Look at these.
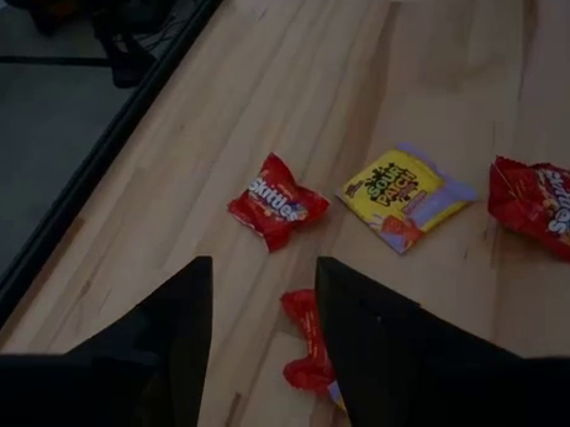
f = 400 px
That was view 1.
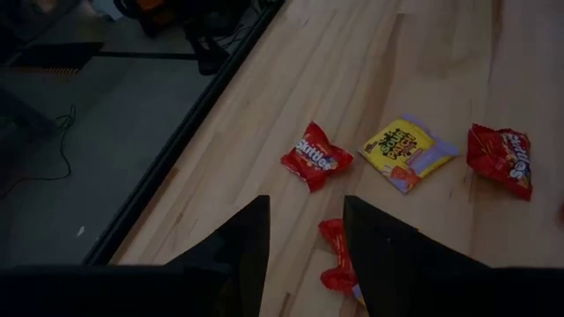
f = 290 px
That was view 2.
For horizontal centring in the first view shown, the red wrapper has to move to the left.
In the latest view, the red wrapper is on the right.
